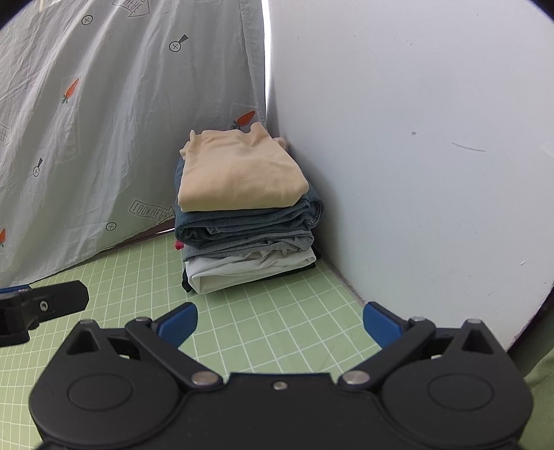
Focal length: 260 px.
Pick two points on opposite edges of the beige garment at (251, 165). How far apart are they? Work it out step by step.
Actual size ≈ 19.2 cm
Edges: (183, 169), (296, 163)
Size in the image = √((296 − 183)² + (169 − 163)²) = 113 px
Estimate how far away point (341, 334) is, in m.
0.374
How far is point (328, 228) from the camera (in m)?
0.494
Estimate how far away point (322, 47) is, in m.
0.327
